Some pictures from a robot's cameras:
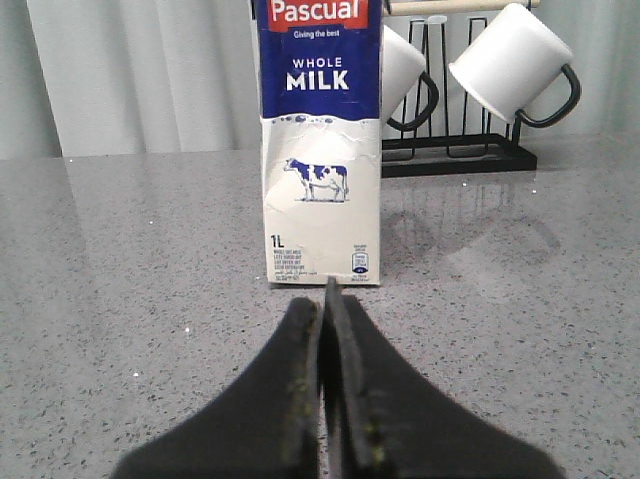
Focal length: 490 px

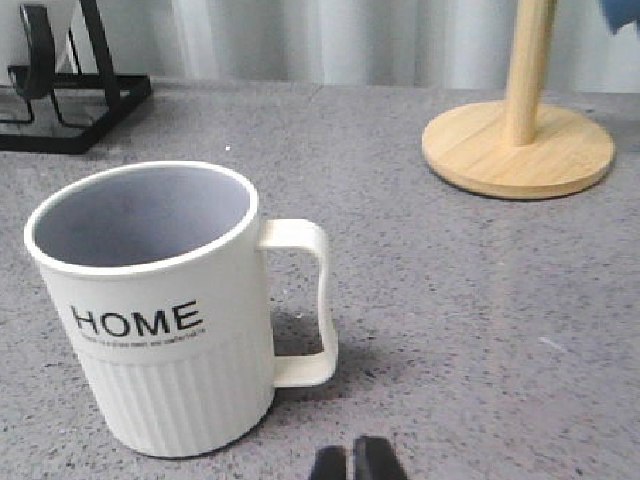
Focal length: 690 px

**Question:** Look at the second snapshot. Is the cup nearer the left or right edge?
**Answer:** Left

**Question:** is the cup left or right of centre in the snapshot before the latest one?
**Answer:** Right

